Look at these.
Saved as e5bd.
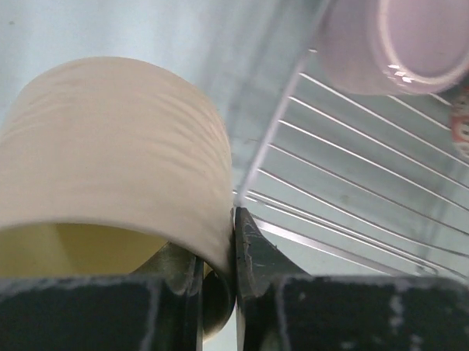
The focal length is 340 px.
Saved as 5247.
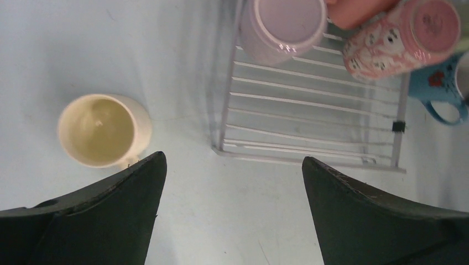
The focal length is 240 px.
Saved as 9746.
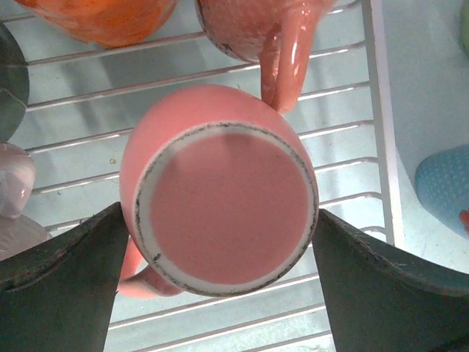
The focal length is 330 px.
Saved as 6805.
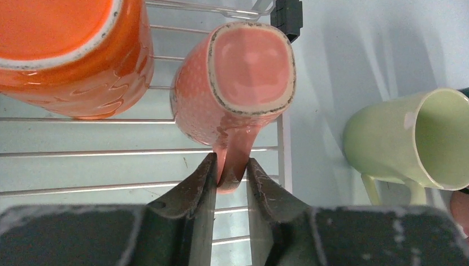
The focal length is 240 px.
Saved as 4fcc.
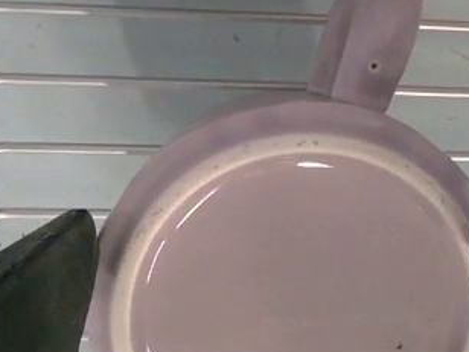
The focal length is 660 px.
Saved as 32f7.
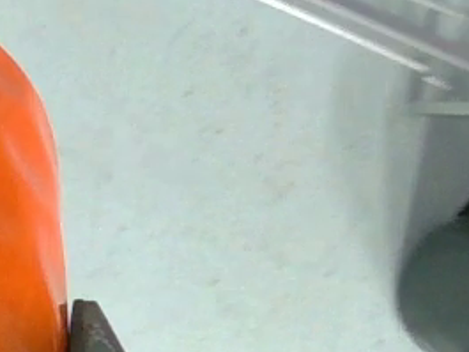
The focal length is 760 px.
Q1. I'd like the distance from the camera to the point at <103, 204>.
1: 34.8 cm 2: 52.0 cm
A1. 1

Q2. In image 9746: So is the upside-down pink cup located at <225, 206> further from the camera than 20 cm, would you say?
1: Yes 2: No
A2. 2

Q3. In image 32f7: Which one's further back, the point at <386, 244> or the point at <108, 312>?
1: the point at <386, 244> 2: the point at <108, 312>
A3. 1

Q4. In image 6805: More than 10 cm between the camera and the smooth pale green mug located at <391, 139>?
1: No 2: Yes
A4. 2

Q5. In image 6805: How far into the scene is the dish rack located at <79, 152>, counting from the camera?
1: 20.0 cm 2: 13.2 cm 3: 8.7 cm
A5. 1

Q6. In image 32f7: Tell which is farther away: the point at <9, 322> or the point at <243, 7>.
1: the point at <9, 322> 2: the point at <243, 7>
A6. 2

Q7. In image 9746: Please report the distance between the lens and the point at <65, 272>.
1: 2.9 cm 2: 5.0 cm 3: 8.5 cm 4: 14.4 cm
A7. 3

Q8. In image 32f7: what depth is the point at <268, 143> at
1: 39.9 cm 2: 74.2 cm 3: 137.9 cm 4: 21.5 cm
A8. 1

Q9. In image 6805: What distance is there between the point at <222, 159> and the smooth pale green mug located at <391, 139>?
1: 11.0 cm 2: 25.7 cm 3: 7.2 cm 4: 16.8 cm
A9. 4

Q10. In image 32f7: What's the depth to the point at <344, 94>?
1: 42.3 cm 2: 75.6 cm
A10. 1

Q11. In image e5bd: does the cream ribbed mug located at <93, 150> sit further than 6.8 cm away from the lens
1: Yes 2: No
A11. 1

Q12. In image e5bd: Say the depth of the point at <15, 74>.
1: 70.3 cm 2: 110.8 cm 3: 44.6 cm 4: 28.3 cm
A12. 4

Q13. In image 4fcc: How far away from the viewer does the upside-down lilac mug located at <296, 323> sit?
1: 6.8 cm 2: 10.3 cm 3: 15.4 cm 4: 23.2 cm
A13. 3

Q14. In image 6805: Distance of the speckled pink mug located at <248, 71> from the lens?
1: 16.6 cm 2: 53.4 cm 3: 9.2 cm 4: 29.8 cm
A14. 3

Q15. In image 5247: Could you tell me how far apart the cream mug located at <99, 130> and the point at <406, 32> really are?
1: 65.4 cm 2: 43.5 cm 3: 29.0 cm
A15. 2

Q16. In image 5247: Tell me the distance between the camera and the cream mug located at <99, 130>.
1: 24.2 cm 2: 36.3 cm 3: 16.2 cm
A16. 2

